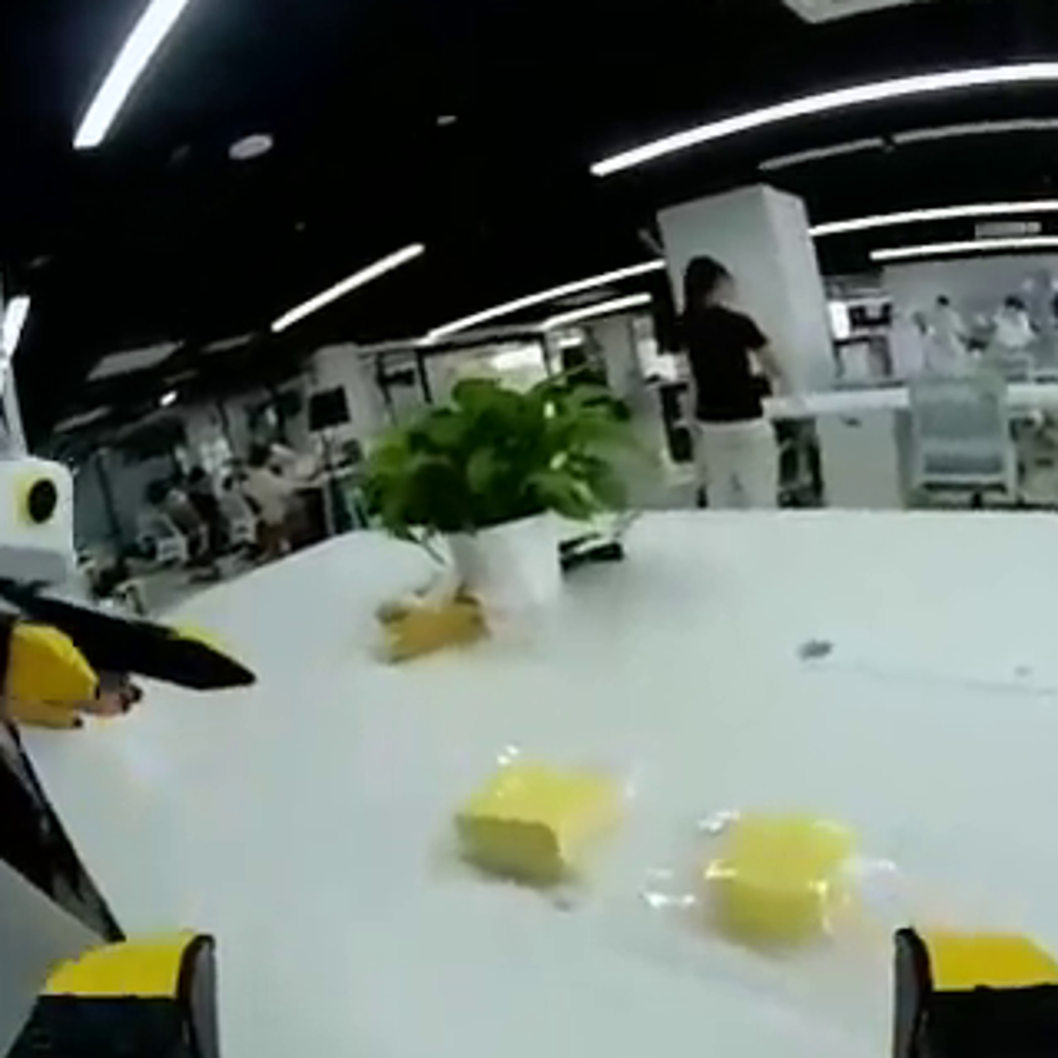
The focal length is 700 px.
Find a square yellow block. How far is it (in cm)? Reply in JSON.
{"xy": [532, 820], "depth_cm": 42.6}
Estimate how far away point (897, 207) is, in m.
4.698
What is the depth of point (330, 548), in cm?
195.2
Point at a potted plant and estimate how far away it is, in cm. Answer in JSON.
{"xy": [495, 462], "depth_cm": 84.2}
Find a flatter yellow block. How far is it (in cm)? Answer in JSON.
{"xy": [774, 880], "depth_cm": 33.2}
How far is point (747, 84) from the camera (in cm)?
293.3
